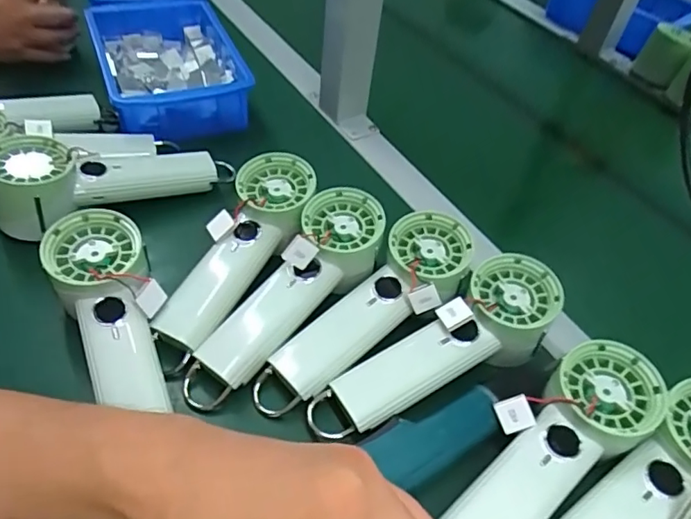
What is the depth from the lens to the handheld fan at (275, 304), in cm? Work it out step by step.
Opposite edges: (369, 193), (204, 412)
Actual span across the line of sight ~ 19.7 cm
Apparent span = sqrt((369 - 204)**2 + (412 - 193)**2) = 274 px
Focal length ~ 540 px
Depth = focal length * actual span / apparent span = 540 * 19.7 / 274 = 38.8 cm
